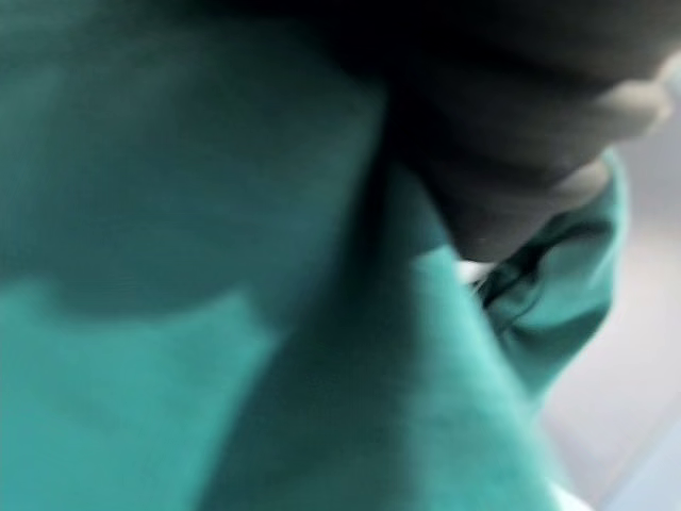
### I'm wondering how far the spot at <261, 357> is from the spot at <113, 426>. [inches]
roughly 1.4 inches

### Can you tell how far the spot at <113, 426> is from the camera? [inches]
roughly 2.8 inches

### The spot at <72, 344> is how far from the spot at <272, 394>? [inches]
roughly 2.1 inches

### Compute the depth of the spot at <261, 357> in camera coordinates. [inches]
roughly 3.7 inches

